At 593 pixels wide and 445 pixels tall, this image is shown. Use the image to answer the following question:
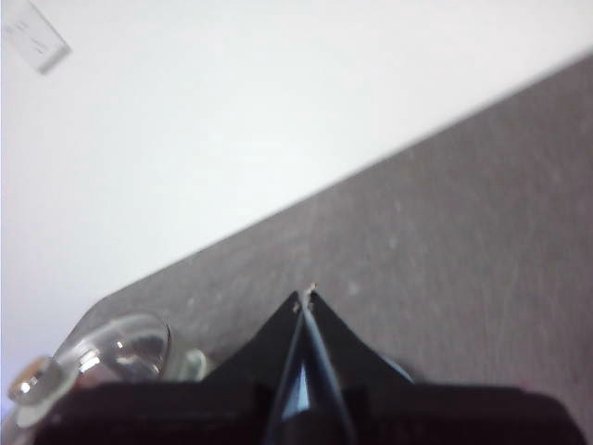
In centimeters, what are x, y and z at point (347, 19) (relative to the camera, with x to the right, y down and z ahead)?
(7.3, -33.5, 69.5)

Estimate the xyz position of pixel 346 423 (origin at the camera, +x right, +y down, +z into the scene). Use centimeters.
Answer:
(0.7, 3.5, 7.2)

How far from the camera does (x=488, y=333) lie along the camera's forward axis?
38.9 centimetres

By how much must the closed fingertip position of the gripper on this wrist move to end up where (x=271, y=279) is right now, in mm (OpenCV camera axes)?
(-54, 70, 549)

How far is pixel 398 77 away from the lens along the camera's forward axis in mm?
737

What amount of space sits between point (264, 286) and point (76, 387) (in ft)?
1.068

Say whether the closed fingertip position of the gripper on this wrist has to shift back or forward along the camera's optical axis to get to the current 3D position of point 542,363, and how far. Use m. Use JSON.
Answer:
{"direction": "forward", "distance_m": 0.208}

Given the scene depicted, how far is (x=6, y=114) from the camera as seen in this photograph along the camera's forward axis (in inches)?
33.03

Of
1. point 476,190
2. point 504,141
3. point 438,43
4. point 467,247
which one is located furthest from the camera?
point 438,43

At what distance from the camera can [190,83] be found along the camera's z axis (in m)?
0.775

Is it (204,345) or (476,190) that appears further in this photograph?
(204,345)

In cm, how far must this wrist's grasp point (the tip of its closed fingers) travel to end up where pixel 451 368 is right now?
30.4

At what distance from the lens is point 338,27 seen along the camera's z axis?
703 mm

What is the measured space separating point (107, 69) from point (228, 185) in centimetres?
30.9

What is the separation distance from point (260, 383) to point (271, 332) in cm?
2.7

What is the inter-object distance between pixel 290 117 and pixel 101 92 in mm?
363

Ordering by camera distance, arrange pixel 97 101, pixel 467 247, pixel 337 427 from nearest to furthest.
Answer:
pixel 337 427, pixel 467 247, pixel 97 101

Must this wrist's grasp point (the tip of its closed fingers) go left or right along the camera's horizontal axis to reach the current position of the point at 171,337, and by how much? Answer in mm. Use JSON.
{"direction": "left", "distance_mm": 132}

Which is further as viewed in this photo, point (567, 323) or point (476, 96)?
point (476, 96)

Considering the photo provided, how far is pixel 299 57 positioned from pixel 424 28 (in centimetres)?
21.3

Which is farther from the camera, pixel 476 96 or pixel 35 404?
pixel 476 96

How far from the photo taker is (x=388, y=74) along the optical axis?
0.735 metres

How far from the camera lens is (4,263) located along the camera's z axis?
1049 millimetres

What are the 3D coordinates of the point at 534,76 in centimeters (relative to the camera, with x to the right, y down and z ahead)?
(39.2, -24.7, 71.6)

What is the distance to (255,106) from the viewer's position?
0.787 metres

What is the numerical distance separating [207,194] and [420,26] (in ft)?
1.709

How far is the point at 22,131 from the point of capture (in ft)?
2.806
